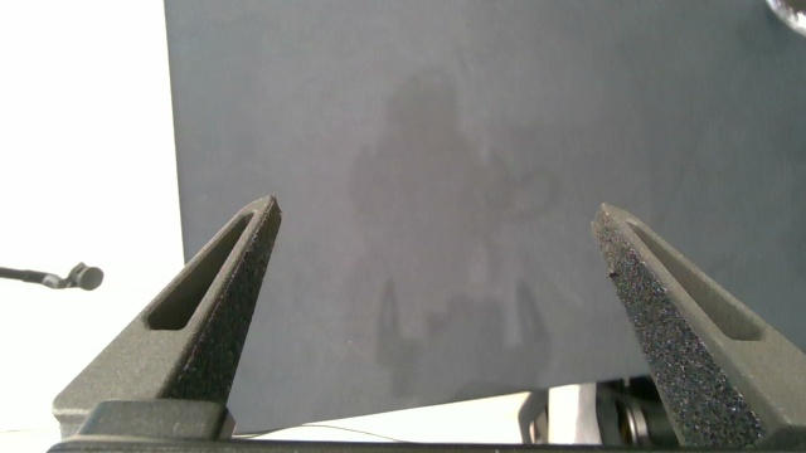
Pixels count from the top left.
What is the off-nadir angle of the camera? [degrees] 11
